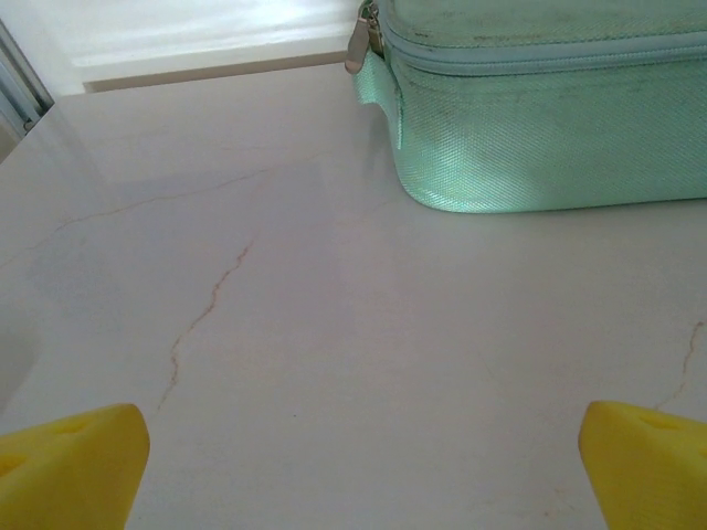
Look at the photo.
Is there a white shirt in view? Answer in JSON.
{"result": false}
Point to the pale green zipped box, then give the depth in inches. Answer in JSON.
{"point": [552, 110], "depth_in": 7.4}
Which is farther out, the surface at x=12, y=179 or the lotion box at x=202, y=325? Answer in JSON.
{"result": null}
